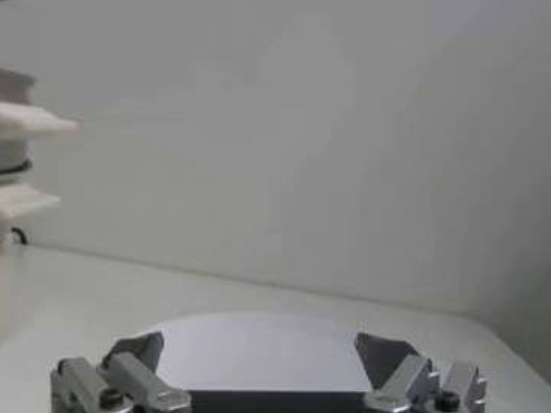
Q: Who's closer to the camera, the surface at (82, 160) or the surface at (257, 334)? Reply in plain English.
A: Measured from the camera, the closer of the surface at (82, 160) and the surface at (257, 334) is the surface at (257, 334).
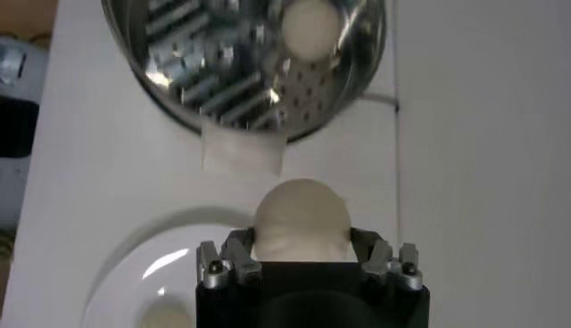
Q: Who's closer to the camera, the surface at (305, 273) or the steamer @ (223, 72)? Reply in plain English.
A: Measured from the camera, the closer of the surface at (305, 273) and the steamer @ (223, 72) is the surface at (305, 273).
